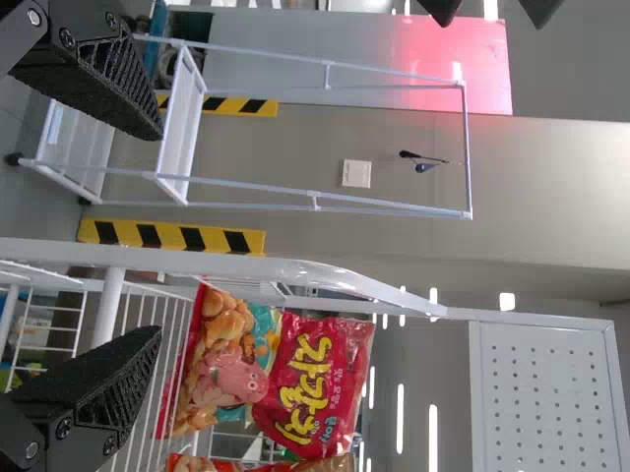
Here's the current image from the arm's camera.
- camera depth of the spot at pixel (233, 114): 1.73 m
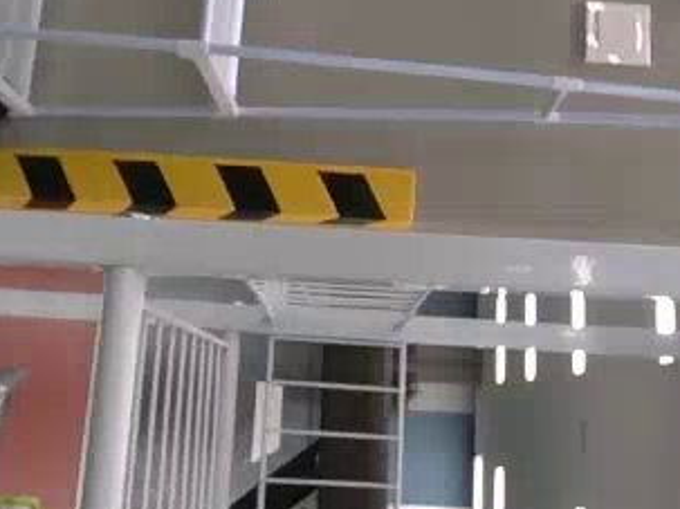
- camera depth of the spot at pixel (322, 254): 0.31 m
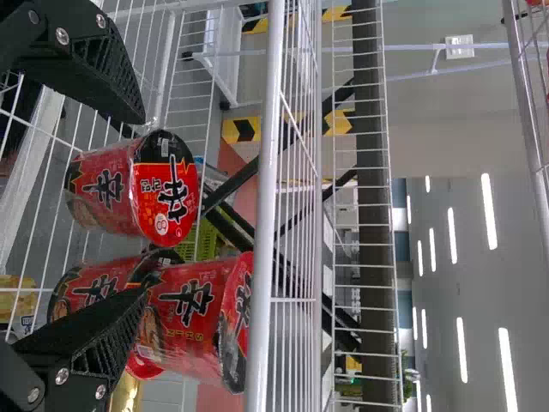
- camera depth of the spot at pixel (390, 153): 1.78 m
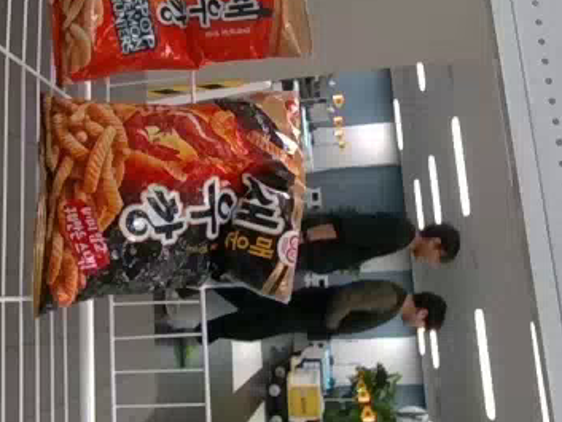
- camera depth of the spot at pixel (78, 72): 0.47 m
